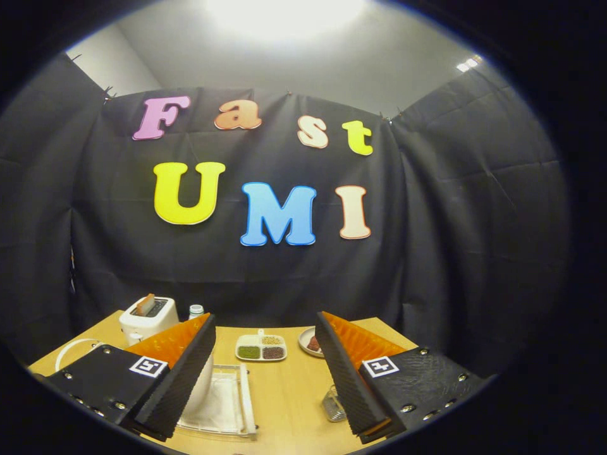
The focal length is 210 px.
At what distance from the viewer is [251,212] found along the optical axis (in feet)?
2.79

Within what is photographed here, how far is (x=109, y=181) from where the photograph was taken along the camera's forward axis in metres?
0.58

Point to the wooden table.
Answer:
[290,392]

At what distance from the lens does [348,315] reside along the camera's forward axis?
0.94m

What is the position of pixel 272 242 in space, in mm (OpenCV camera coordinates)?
(-132, 75, 872)

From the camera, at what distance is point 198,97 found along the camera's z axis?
78.2 cm

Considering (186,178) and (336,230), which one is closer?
(186,178)

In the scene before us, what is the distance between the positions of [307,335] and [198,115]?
1182 mm

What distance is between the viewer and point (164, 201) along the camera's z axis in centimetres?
69.2

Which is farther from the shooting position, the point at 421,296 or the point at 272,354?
the point at 421,296

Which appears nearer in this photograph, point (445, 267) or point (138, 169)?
point (138, 169)

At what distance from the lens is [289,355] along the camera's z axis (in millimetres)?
494

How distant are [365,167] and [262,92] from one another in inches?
30.26

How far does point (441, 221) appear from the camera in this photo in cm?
88.3

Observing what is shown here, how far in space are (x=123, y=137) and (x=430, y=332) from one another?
1858mm

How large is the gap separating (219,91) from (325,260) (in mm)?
1179

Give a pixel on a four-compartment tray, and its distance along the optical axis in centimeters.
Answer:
[261, 347], 50.3 centimeters

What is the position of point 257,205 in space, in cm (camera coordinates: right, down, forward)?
(-19.6, -10.8, 86.4)

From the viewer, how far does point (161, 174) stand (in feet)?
2.28
